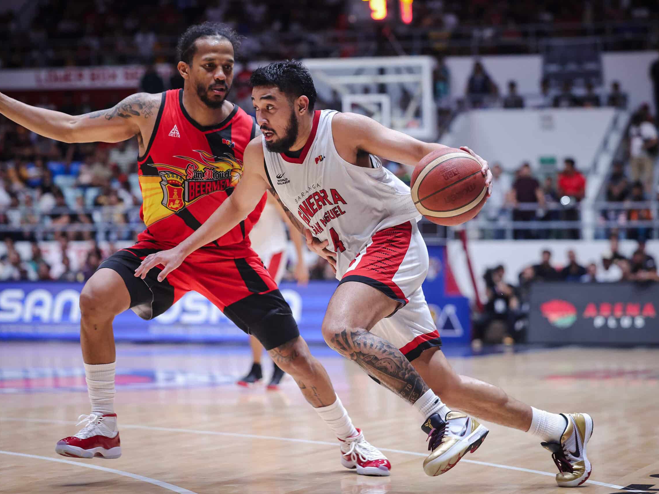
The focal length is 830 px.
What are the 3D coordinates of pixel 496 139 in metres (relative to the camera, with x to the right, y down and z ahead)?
(3.69, -2.38, 18.57)

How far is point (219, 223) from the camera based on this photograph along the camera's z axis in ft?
14.6

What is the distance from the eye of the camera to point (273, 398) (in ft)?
24.6

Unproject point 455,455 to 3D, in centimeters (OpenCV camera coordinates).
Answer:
(53, 88, 353)

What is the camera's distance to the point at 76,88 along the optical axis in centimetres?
2102

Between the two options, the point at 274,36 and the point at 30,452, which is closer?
the point at 30,452

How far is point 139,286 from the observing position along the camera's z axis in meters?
4.54

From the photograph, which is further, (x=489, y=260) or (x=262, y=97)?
(x=489, y=260)

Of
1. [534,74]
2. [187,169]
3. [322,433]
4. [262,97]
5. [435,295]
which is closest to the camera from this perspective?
[262,97]

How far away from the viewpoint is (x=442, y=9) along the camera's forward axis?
71.0 ft

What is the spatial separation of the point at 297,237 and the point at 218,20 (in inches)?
644

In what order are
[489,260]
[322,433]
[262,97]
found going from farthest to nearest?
1. [489,260]
2. [322,433]
3. [262,97]

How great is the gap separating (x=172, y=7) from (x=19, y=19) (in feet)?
14.5

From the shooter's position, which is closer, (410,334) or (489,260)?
(410,334)

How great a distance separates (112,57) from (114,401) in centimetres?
1566

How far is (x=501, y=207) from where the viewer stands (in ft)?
51.9

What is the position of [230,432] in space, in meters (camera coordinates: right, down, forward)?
(-0.69, 1.29, 5.78)

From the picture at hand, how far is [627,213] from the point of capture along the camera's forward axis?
15812 mm

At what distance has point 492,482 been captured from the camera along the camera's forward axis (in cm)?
420

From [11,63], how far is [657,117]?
16.0 meters

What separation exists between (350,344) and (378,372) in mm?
175

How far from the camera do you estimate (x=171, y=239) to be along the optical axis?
4807 millimetres

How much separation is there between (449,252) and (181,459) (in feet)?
37.4
